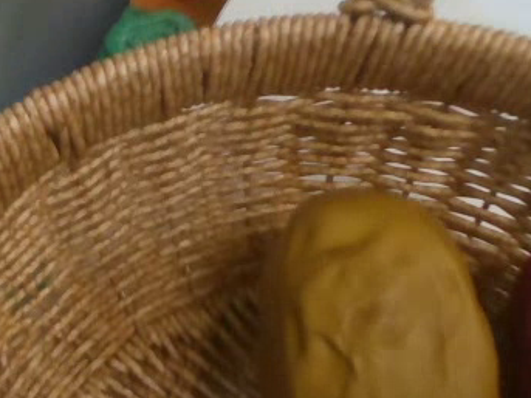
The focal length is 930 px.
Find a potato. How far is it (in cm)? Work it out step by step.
Position in the image: (380, 369)
Edge pixels: (262, 396), (497, 369)
Apparent span = √((497 − 262)² + (396 − 369)²) = 237 px
Actual span ≈ 5.5 cm
Distance from the camera = focal length × actual span ÷ apparent span = 930 × 5.5 ÷ 237 = 21.6 cm
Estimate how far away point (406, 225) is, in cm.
23.0
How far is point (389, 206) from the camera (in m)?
0.23
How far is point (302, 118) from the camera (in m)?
0.25
